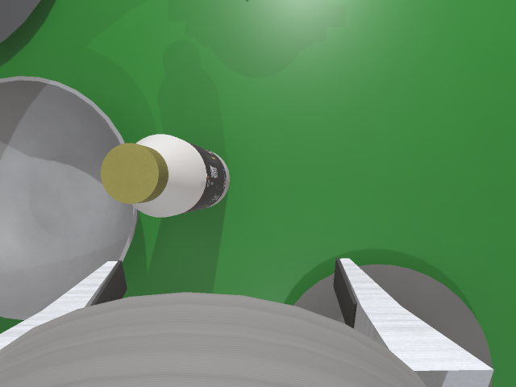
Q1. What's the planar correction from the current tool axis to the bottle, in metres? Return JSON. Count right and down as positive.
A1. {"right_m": -0.038, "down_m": -0.004}

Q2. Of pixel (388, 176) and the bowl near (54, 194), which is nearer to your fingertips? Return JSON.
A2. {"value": "pixel (388, 176)"}

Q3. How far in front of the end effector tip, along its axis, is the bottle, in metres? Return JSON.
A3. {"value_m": 0.077}

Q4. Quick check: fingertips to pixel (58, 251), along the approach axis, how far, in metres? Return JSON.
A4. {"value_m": 0.176}

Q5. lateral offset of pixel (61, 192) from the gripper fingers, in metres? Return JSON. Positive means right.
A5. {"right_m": -0.163}

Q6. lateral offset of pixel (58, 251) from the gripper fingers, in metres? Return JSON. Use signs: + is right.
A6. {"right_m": -0.166}

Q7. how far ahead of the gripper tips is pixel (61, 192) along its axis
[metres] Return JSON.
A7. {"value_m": 0.197}

